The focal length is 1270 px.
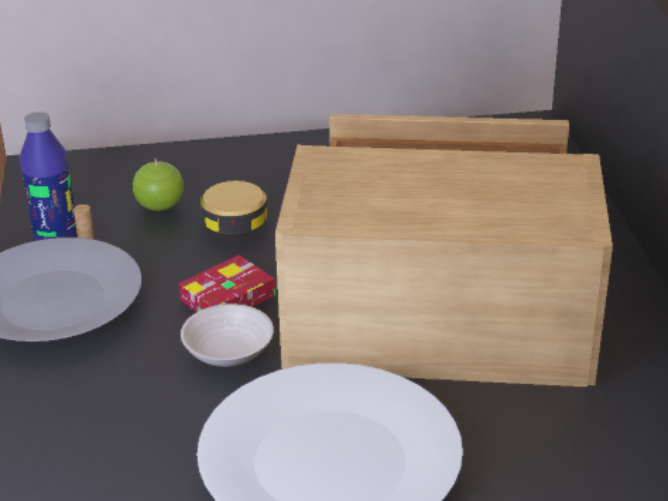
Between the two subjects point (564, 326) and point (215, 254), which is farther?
point (215, 254)

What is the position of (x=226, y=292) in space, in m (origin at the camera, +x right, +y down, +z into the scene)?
(-0.124, 0.049, 1.471)

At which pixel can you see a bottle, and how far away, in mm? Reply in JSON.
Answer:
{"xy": [47, 181], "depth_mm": 1554}

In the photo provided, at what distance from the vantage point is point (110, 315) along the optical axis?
1447 mm

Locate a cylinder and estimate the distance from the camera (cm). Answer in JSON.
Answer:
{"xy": [84, 222], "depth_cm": 157.6}

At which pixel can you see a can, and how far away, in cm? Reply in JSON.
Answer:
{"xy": [233, 208], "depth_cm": 160.8}

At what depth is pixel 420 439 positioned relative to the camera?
50.35 inches

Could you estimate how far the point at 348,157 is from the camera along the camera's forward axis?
142.4 cm

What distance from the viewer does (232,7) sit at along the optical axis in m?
1.807

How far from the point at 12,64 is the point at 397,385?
2.676 ft

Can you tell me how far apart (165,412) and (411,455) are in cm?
26.5

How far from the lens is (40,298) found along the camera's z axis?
150.4 cm

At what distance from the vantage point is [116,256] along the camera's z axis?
154.9 cm

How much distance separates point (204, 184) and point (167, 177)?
97mm

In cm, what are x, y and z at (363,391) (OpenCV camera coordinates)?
(3.1, 14.8, 133.8)

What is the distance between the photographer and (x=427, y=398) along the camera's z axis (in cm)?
131.2

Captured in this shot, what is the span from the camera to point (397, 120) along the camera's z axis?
153.8cm

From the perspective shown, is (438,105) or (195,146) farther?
(438,105)

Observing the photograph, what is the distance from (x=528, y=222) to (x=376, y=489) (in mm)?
313

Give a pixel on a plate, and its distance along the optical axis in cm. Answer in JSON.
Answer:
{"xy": [50, 290], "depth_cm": 151.8}
